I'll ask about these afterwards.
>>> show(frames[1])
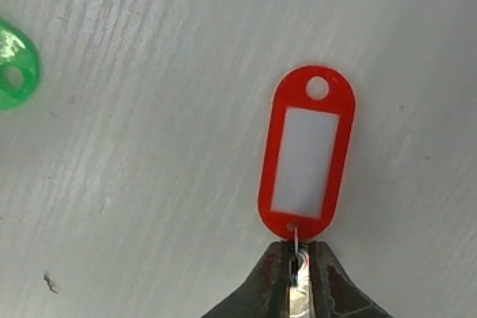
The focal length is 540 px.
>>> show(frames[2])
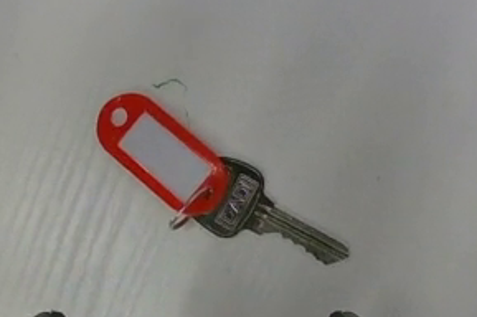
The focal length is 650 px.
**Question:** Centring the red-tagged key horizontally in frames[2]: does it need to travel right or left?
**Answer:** right

